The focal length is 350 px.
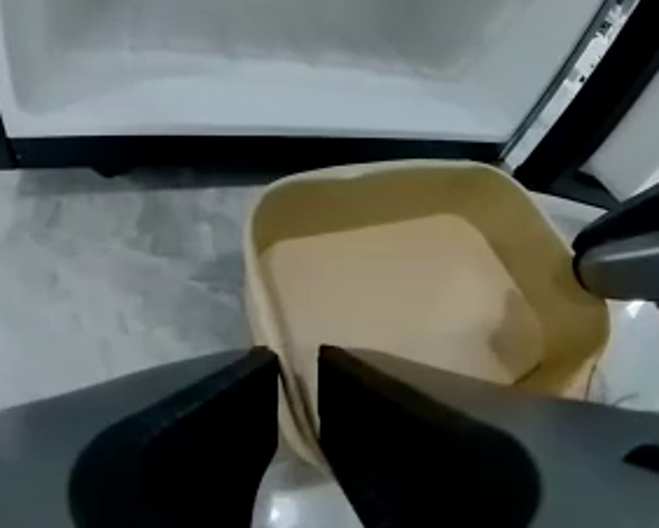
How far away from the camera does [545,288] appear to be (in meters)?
0.187

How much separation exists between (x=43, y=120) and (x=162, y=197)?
8.2 cm

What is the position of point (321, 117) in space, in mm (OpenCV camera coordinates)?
(-4, -88, 200)

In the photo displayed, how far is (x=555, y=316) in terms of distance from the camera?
187 mm

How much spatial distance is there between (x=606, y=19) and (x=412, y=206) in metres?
0.233

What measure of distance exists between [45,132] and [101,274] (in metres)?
0.076

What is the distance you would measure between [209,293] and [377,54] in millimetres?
260

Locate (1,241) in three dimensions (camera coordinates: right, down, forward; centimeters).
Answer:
(-17.0, -0.2, 14.2)

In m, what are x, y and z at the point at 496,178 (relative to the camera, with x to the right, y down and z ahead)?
(0.093, -0.043, 0.183)

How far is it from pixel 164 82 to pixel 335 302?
149mm

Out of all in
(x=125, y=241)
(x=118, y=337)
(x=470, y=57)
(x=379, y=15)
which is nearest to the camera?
(x=118, y=337)

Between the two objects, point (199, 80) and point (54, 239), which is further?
point (199, 80)

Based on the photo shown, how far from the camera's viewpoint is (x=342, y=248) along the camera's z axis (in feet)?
0.552

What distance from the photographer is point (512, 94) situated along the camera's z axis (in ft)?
0.914

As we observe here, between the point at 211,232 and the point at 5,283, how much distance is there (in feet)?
0.368

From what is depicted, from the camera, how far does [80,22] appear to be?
0.519 feet

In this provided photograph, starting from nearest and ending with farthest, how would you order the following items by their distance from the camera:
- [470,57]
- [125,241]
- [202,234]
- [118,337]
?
[118,337] → [125,241] → [202,234] → [470,57]

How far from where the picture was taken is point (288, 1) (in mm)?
287

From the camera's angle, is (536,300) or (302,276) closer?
(302,276)

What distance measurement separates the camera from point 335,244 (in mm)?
168

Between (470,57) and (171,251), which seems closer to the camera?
(171,251)

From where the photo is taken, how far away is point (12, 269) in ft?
0.459

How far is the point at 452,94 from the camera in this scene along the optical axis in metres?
0.296
